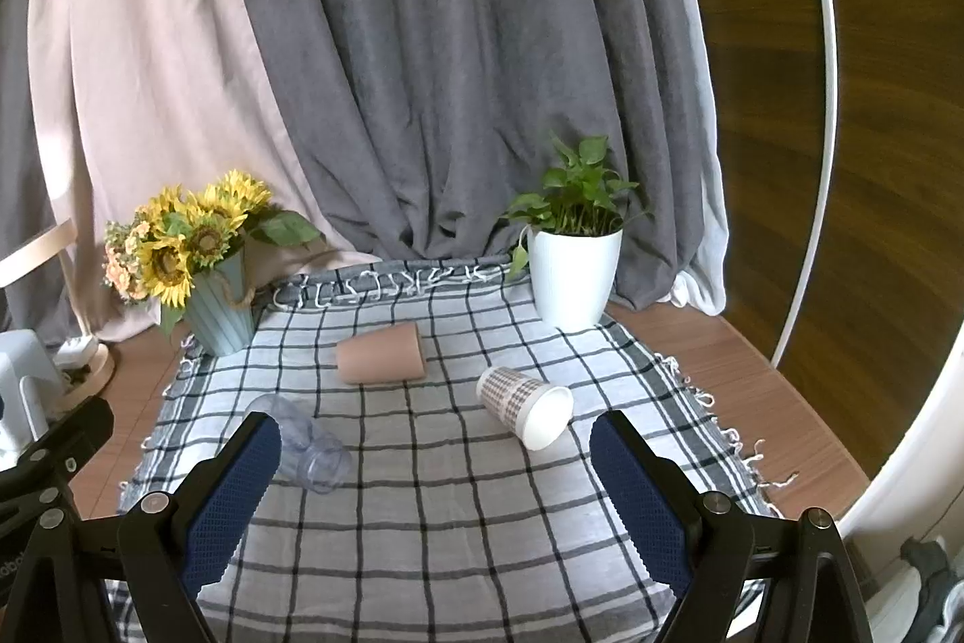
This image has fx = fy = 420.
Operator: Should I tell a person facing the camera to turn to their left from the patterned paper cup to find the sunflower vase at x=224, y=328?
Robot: No
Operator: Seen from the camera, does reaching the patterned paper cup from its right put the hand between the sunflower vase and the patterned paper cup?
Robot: No
